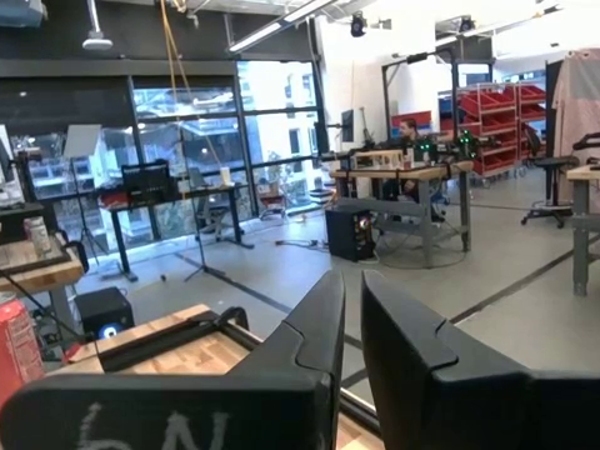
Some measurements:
Quick one: point 291,34 or point 598,198, which is farther out from the camera?
(1) point 598,198
(2) point 291,34
2
Quick one: point 66,104 or point 440,249, which is farther out from the camera?
(1) point 440,249
(2) point 66,104
2
Quick one: point 218,135 or point 255,305, which is farther out from the camera?
(1) point 255,305
(2) point 218,135
2
How far would I have to move to get from point 440,249 to point 155,38 in a straight line?
(1) 1.56 meters
(2) 3.53 meters
(3) 2.34 meters
(4) 1.03 meters
2
how far between point 291,34 and point 218,135
(1) 0.76 meters
(2) 1.53 meters
2
Calculate the distance from point 255,305 to point 66,104.
(1) 5.73 meters
(2) 2.83 meters
2
From where this photo was taken, how far away is point 155,38?
(1) 2.36 meters
(2) 4.24 meters
2
